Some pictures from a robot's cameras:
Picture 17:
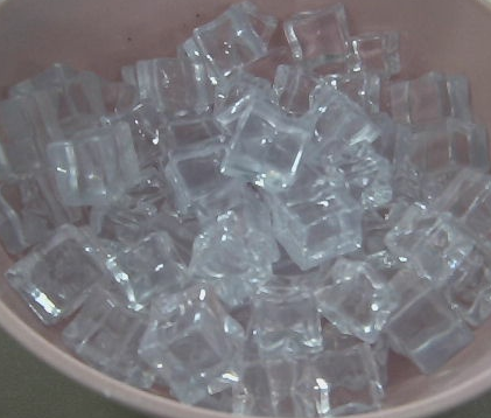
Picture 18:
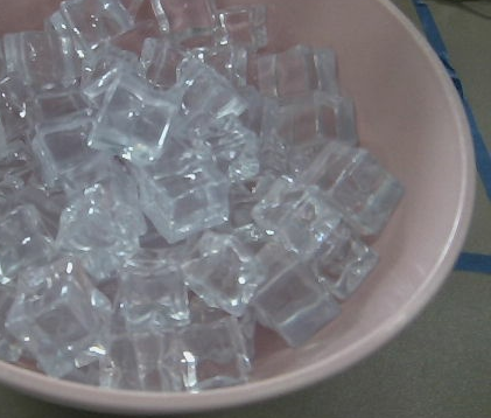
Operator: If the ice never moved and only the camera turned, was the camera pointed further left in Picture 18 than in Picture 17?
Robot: no
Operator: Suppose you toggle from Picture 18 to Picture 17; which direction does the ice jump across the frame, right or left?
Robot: right
